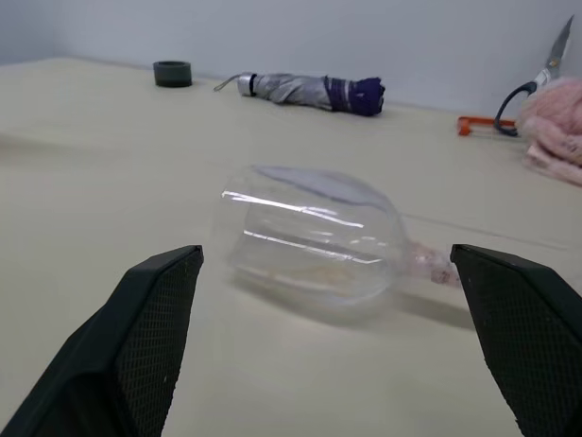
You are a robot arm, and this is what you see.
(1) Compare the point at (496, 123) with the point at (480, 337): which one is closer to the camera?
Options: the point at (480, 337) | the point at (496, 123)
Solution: the point at (480, 337)
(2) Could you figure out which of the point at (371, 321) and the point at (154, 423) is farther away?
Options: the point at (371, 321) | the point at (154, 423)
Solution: the point at (371, 321)
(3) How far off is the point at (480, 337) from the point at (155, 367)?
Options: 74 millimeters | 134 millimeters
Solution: 74 millimeters
